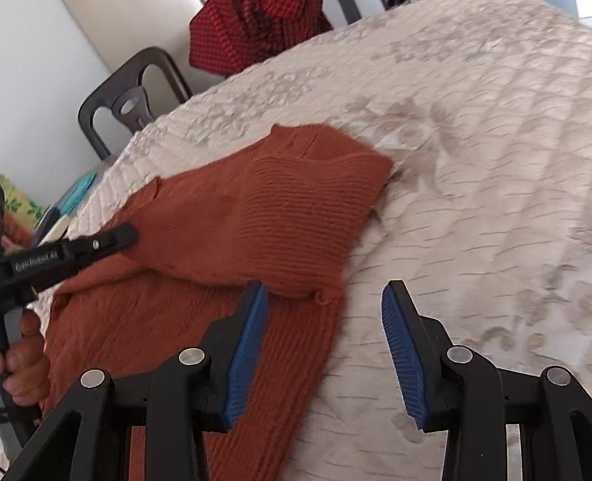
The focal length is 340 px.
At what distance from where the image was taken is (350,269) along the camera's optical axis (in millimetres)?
177

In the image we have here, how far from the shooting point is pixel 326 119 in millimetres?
298

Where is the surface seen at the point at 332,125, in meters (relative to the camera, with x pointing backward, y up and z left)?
(-0.286, 0.100, -0.031)

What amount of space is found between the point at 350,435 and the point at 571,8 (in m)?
2.53

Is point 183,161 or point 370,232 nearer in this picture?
point 370,232

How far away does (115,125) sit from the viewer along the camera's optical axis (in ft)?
3.07

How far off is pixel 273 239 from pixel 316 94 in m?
0.23

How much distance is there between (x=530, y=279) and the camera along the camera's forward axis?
12.0 centimetres

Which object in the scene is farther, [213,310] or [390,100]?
[390,100]

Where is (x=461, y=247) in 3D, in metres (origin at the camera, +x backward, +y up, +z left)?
(-0.150, -0.005, -0.078)

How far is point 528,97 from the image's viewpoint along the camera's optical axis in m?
0.18

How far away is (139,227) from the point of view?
0.865 feet

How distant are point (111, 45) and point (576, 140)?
145.5cm

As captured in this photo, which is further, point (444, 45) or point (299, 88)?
point (299, 88)

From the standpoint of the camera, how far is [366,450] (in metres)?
0.11

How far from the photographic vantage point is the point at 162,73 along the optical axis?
0.81 m

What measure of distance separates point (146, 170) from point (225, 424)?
19.48 inches

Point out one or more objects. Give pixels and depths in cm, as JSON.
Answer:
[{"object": "table cover", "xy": [547, 176], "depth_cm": 14.3}, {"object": "sweater", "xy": [236, 232], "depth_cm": 19.6}]
